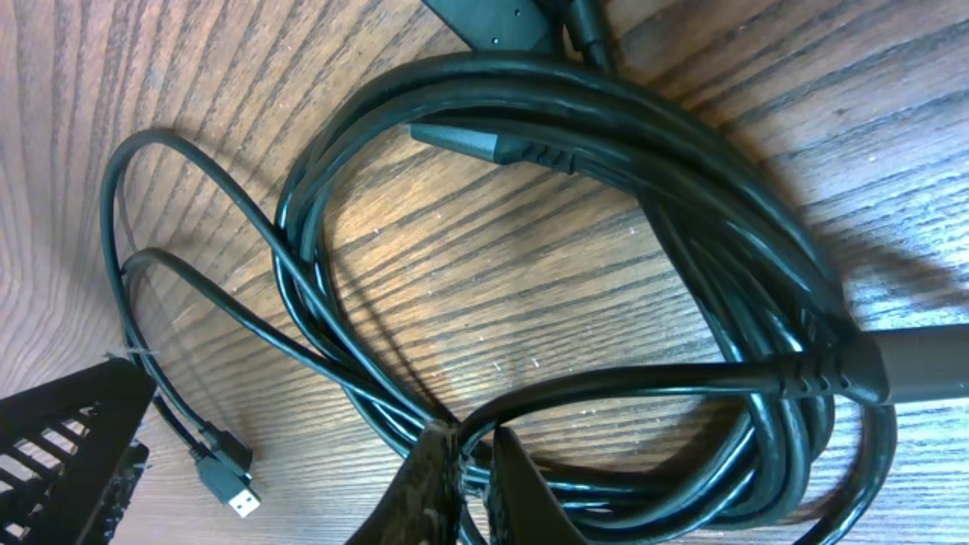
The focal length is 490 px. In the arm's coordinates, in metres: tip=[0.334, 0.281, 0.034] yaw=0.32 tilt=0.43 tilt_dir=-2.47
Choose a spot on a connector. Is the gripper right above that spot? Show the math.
Connector: at (227, 485)
Spot straight below the gripper: (544, 327)
Offset right in the image ≈ -0.161 m
Offset up in the image ≈ -0.156 m
Image right, in the arm's axes = (cos(yaw), sin(yaw)) = (cos(0.32), sin(0.32)) = (0.949, 0.315)
Image up, in the arm's axes = (-sin(yaw), cos(yaw)) = (-0.315, 0.949)
Move = offset right × image right + offset up × image up = -0.161 × (0.949, 0.315) + (-0.156) × (-0.315, 0.949) = (-0.104, -0.199) m
Target = tip + move = (0.334, 0.281) + (-0.104, -0.199) = (0.230, 0.082) m
Length of the move = √((-0.104)² + (-0.199)²) = 0.225 m
Lined up (within 0.02 m)? 0.225 ≥ 0.02, so no
